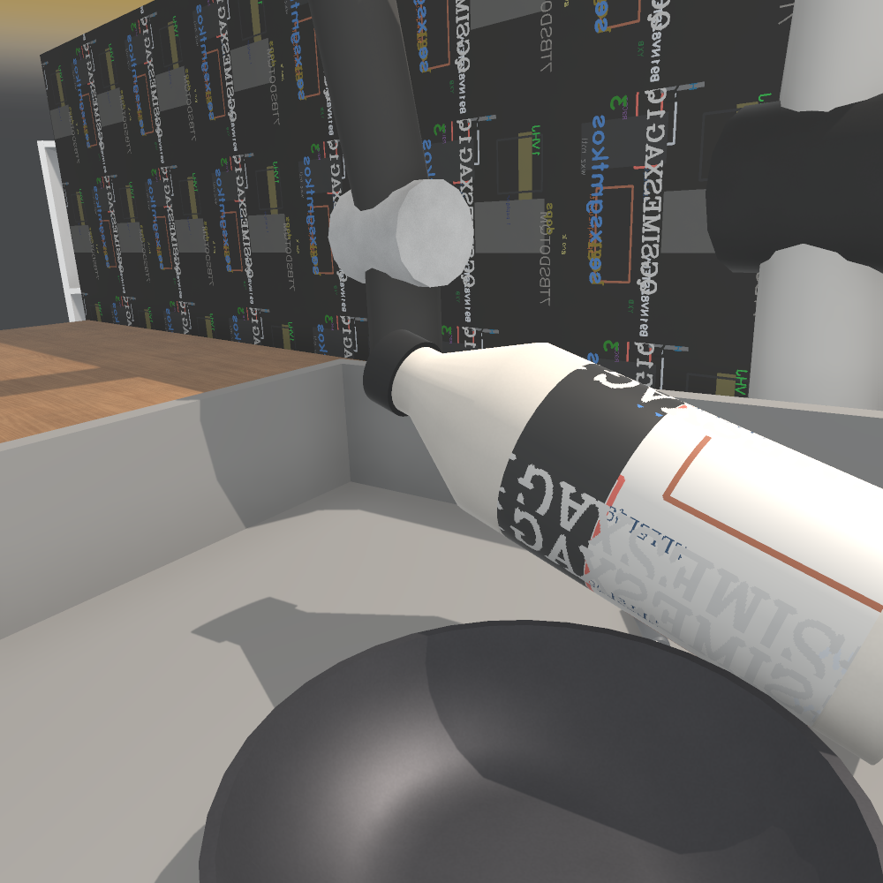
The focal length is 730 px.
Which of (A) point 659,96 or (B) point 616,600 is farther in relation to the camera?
(A) point 659,96

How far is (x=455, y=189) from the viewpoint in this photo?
1.595 feet

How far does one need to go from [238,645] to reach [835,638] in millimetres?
198

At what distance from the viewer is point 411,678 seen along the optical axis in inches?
8.27

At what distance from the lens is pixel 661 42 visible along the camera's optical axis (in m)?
0.537

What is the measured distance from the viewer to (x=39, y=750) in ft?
0.723

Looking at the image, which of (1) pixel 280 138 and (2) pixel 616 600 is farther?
(1) pixel 280 138

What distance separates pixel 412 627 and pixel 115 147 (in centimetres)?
111.8

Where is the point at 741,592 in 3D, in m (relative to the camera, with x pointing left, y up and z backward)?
(-0.073, -0.037, -0.178)

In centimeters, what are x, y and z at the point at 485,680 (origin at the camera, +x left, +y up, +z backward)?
(-1.3, -7.0, -21.5)

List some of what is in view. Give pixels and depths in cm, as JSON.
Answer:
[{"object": "bottle", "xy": [664, 516], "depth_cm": 18.9}]

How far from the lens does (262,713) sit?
0.234 meters

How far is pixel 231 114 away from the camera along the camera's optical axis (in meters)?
0.912

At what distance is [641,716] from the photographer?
0.201 metres

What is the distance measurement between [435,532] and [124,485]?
0.477ft

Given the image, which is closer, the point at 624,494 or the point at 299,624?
the point at 624,494

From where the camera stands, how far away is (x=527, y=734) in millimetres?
207

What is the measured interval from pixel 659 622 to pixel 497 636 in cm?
4.7
